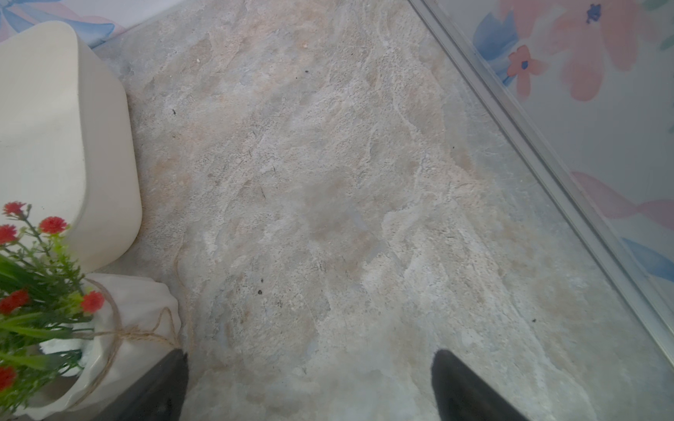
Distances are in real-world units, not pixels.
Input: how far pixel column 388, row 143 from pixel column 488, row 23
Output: 195 mm.
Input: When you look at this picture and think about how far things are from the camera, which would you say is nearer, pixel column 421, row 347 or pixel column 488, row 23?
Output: Pixel column 421, row 347.
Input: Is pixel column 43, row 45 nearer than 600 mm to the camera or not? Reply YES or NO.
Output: YES.
